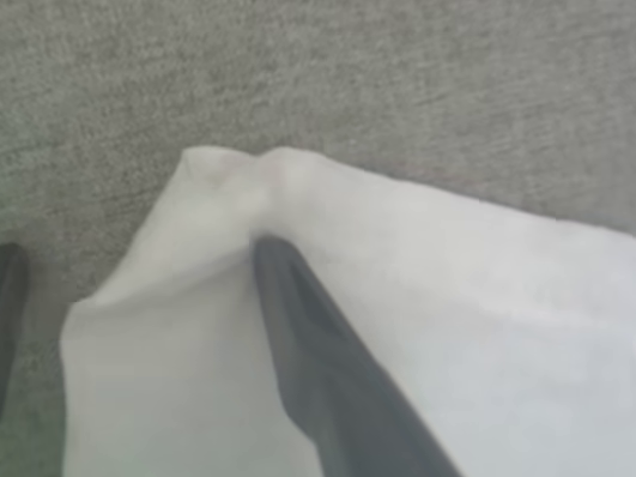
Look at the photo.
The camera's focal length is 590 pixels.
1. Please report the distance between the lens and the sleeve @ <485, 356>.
11.4 cm
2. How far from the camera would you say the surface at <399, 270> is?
10.7 cm
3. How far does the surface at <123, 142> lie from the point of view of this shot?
8.5 cm
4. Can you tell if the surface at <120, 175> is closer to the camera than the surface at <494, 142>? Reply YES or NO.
YES
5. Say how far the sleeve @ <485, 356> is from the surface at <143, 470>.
6.3 cm
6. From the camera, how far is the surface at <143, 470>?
9.0 cm
